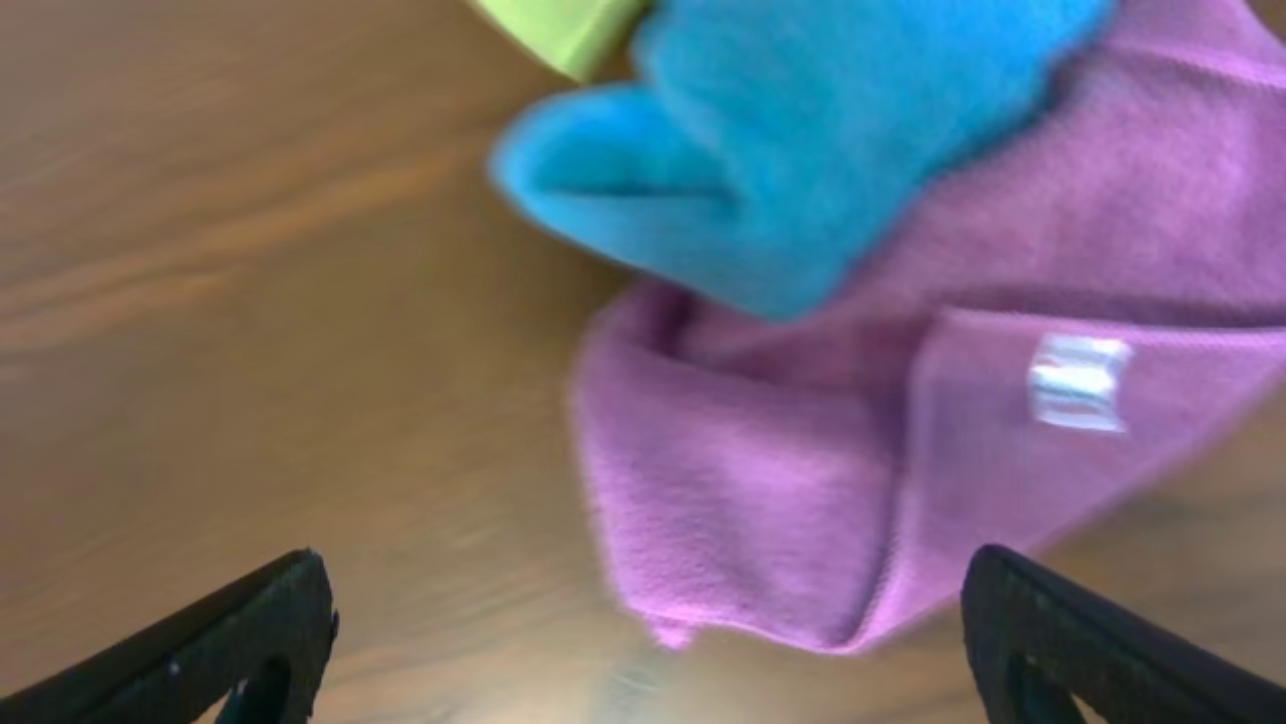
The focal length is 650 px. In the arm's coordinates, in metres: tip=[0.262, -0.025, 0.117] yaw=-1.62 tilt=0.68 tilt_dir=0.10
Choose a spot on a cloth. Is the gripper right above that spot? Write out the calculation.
Cloth: pixel (828, 449)
Where the gripper would land: (679, 559)
Gap right in the image: about 0.048 m
Gap up in the image: about 0.033 m
Image right, in the arm's axes = (cos(yaw), sin(yaw)) = (cos(-1.62), sin(-1.62)) = (-0.049, -0.999)
Image up, in the arm's axes = (-sin(yaw), cos(yaw)) = (0.999, -0.049)
Move = gap right * image right + gap up * image up = 0.048 * (-0.049, -0.999) + 0.033 * (0.999, -0.049) = (0.031, -0.050) m
New position = tip + move = (0.262, -0.025) + (0.031, -0.050) = (0.293, -0.075) m
Distance to move = sqrt(0.031^2 + (-0.050)^2) = 0.059 m
Lined up (within 0.02 m)? 0.059 >= 0.02, so no
